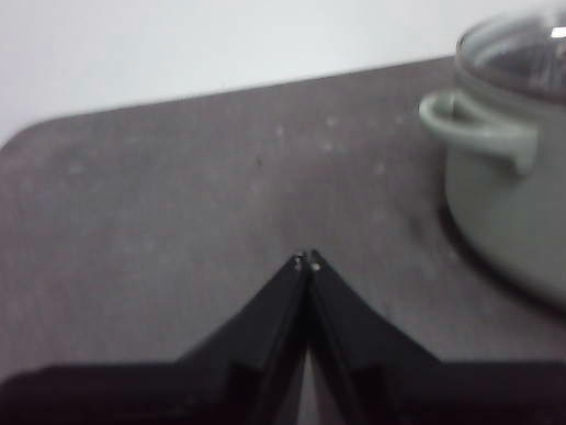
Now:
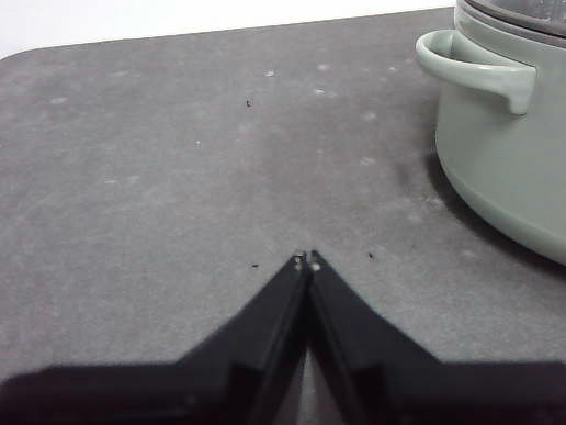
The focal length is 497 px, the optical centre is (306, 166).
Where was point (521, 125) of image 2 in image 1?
[526, 185]
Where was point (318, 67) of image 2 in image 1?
[327, 122]
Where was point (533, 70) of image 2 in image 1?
[534, 133]
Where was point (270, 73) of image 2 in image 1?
[280, 130]
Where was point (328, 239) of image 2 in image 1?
hidden
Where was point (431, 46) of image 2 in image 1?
[434, 108]
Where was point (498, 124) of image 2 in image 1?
[504, 182]
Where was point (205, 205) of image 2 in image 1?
[221, 269]
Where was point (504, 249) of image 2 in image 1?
[521, 304]
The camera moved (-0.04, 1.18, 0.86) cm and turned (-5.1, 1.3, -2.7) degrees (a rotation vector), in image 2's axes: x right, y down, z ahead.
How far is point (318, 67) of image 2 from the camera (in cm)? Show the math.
Match in image 1: (327, 122)
Lens distortion: small
Without the rotation = (327, 122) rotated by (5.1, -1.3, 2.7) degrees = (319, 78)
Shift in y = 78 − 67 = 11 px
Pixels from centre = 78 − 166 = -88 px
Depth = (focal length × move down − pixels from centre × move ahead) / shift = (497 × 1.18 − (-88) × 0.86) / 11 = (586.46 − (-75.68)) / 11 = 662.14 / 11 = 60.2 cm
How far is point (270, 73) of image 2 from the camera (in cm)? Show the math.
Match in image 1: (280, 130)
Lens distortion: small
Without the rotation = (280, 130) rotated by (5.1, -1.3, 2.7) degrees = (271, 84)
Shift in y = 84 − 73 = 11 px
Pixels from centre = 84 − 166 = -82 px
Depth = (focal length × move down − pixels from centre × move ahead) / shift = (497 × 1.18 − (-82) × 0.86) / 11 = (586.46 − (-70.52)) / 11 = 656.98 / 11 = 59.7 cm
